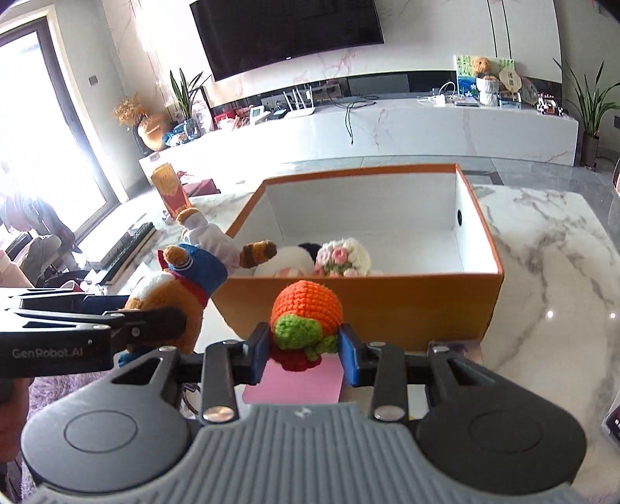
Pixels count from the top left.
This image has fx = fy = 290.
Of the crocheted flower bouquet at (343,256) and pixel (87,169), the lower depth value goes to the crocheted flower bouquet at (343,256).
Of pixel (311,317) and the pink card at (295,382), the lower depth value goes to pixel (311,317).
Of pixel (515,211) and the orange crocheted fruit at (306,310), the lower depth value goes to the orange crocheted fruit at (306,310).
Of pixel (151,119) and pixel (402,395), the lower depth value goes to pixel (402,395).
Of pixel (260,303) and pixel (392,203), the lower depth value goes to pixel (260,303).
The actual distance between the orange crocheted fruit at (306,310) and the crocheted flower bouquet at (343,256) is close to 218 mm.
